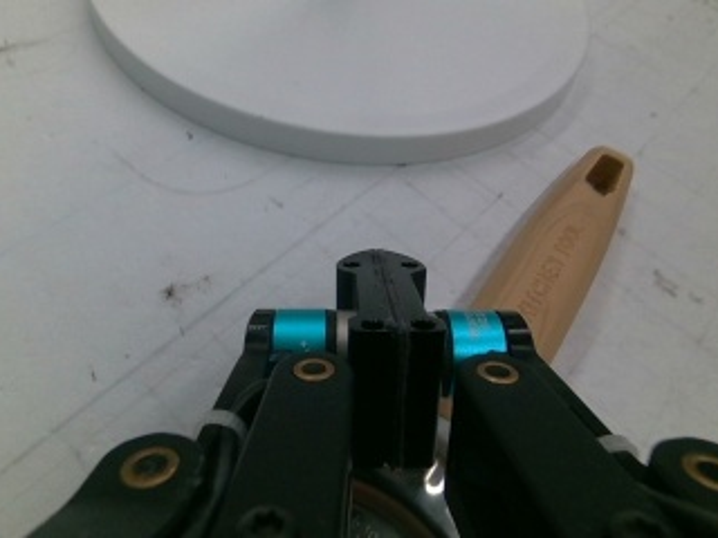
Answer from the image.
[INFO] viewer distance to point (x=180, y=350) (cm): 11.8
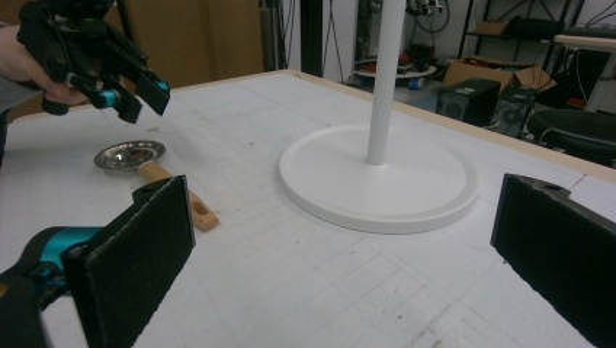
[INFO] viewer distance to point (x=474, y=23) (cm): 315.0
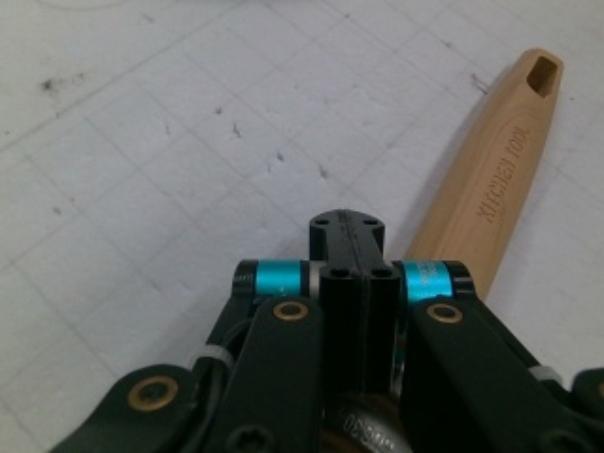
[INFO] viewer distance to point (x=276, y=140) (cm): 12.8
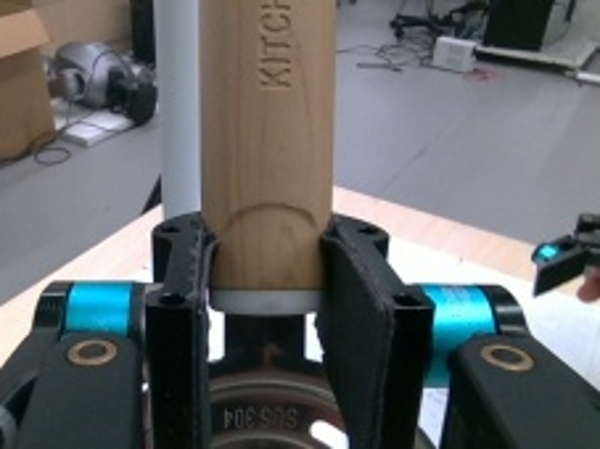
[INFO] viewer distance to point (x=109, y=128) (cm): 232.9
